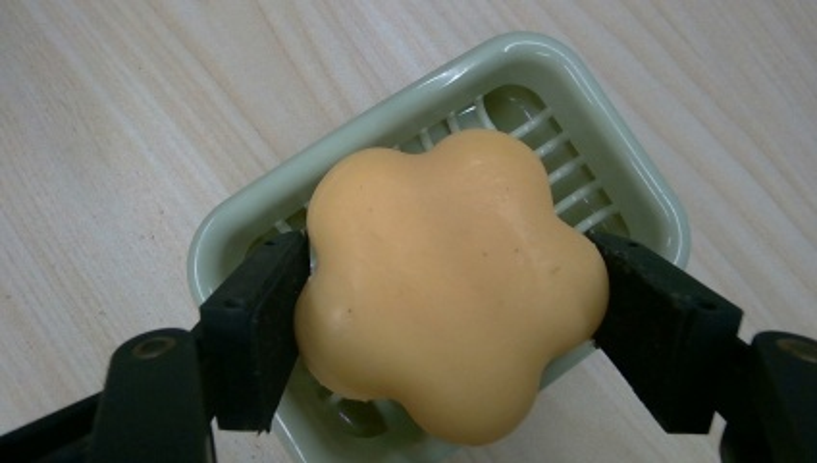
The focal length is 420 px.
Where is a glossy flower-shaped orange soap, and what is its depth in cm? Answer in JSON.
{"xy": [455, 294], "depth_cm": 7.4}
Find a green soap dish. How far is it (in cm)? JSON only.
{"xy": [517, 87], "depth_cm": 12.9}
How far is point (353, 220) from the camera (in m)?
0.08
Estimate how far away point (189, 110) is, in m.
0.14
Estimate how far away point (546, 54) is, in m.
0.12
